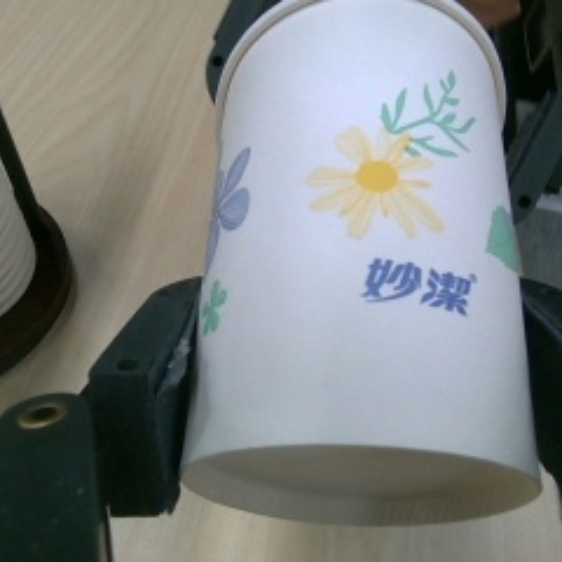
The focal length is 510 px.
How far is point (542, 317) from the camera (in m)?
0.074
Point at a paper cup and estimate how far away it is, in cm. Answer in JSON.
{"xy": [359, 268], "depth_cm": 6.1}
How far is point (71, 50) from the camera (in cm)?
33.1
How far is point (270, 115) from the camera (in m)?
0.075
